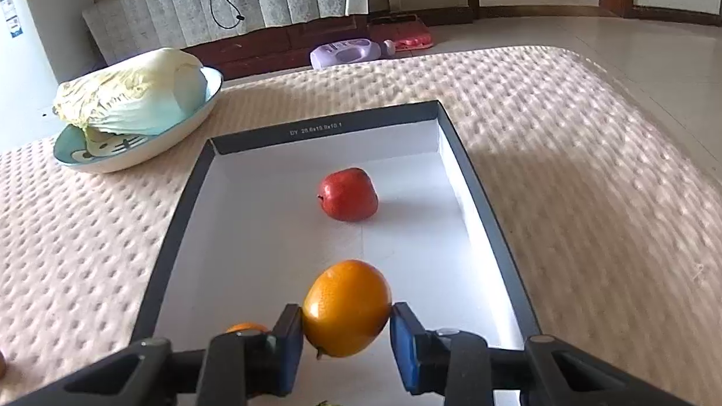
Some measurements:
Pushing the red fruit at pixel (347, 195) to the orange at pixel (347, 306) moves it, in depth from the camera, closer
The way the orange at pixel (347, 306) must go, vertically in the frame, to land at the red fruit at pixel (347, 195) is up.
